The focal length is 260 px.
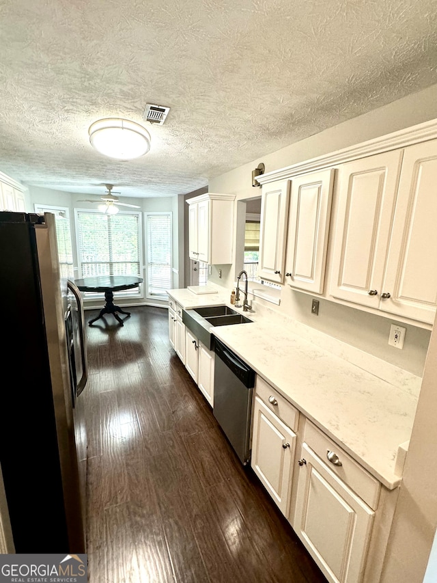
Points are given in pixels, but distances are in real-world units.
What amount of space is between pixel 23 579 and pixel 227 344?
1534 mm

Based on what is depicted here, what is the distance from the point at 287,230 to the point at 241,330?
3.14ft

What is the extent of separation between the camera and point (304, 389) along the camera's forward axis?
4.88 ft

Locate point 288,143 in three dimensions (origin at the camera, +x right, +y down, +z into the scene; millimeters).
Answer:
(603, -1270, 2254)

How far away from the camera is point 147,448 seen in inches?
87.0

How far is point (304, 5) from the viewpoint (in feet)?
2.99

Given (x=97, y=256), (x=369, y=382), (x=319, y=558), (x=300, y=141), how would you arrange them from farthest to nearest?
1. (x=97, y=256)
2. (x=300, y=141)
3. (x=369, y=382)
4. (x=319, y=558)

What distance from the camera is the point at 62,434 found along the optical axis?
1111 millimetres

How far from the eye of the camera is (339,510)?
117cm

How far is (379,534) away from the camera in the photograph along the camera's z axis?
104 centimetres

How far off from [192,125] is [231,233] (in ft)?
4.83

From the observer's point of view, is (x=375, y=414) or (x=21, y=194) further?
(x=21, y=194)

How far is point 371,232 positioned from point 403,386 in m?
0.90

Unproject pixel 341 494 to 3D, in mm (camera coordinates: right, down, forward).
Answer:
(541, 891, 1149)

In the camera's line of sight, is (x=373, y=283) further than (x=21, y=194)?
No

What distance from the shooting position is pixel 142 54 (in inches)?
46.5

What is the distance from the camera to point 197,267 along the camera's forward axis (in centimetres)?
574

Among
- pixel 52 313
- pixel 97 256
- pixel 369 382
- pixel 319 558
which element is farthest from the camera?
pixel 97 256

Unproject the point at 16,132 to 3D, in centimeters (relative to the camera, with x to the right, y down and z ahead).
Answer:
(-168, -131, 217)

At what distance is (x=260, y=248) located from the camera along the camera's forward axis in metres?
2.28

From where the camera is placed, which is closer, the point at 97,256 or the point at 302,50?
the point at 302,50

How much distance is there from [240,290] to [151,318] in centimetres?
309

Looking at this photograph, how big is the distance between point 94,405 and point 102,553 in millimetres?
1453
